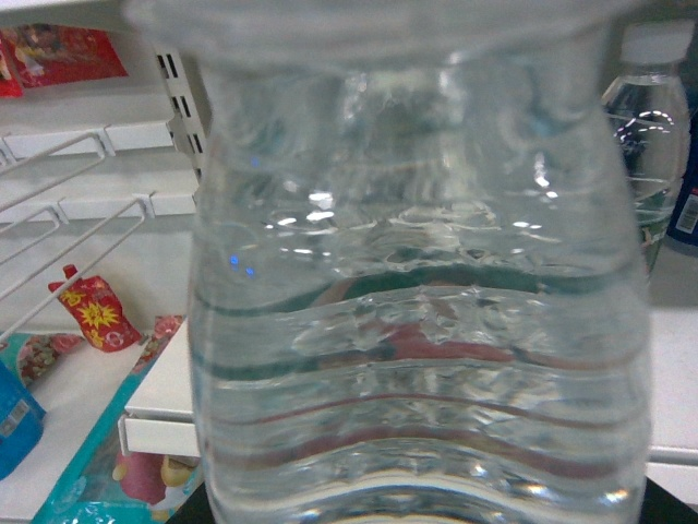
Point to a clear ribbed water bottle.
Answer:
(420,329)

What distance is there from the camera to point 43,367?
0.718 m

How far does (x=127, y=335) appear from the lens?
757 millimetres

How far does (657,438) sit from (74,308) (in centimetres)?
79.5

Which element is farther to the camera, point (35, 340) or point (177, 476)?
point (35, 340)

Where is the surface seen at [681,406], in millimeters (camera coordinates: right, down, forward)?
(220, 92, 293)

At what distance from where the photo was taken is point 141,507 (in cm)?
49.0

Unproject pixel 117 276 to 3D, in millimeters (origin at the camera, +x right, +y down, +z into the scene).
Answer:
(-406, 9, 733)

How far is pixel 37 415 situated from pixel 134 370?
0.456 feet

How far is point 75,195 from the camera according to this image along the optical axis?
2.083 feet

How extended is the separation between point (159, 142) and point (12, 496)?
49.4 cm

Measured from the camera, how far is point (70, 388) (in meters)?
0.705

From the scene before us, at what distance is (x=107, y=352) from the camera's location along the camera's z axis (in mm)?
764

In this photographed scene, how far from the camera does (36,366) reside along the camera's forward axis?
0.709 meters

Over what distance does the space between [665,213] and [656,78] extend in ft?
0.266

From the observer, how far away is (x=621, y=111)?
252mm

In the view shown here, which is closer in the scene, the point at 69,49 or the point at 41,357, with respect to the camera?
the point at 69,49
